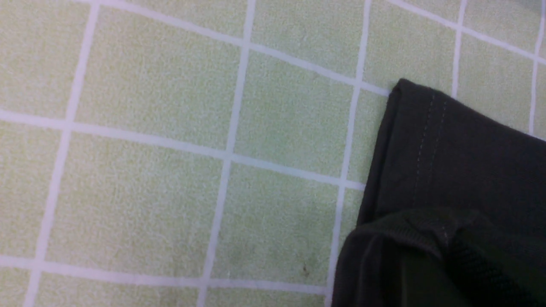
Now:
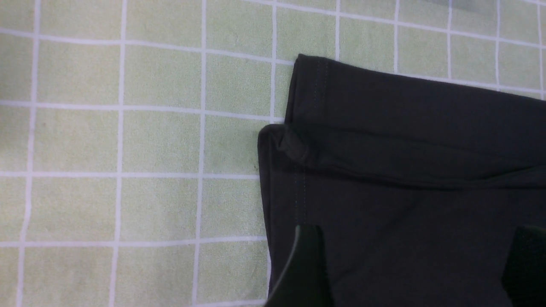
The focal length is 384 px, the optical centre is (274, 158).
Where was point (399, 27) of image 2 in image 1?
[539, 66]
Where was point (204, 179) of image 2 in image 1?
[210, 289]
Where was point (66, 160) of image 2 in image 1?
out of view
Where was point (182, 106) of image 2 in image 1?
[190, 141]
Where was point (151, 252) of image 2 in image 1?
out of view
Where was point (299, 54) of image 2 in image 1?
[401, 80]
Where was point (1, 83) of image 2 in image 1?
out of view
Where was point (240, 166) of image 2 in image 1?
[280, 265]
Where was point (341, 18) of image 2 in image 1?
[463, 35]
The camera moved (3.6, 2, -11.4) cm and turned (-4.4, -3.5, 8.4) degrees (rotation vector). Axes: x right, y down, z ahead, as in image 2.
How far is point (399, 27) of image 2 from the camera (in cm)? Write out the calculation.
In image 1: (539, 66)
Lens distortion: small
Corrected for the turn = (539, 66) rotated by (4.4, 3.5, -8.4) degrees = (563, -13)
Disparity in x = 563 - 399 = 164 px
Pixels from centre = 563 - 274 = 289 px
Depth = (focal length · move right - pixels from centre · move ahead) / disparity = (384 · 3.6 - 289 · (-11.4)) / 164 = (1382.4 - (-3294.6)) / 164 = 4677 / 164 = 28.5 cm
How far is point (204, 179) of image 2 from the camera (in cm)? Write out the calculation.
In image 1: (210, 289)
Lens distortion: small
Corrected for the turn = (210, 289) rotated by (4.4, 3.5, -8.4) degrees = (252, 262)
Disparity in y = 262 - 179 = 83 px
Pixels from centre = 262 - 158 = 104 px
Depth = (focal length · move down - pixels from centre · move ahead) / disparity = (384 · 2 - 104 · (-11.4)) / 83 = (768 - (-1185.6)) / 83 = 1953.6 / 83 = 23.5 cm
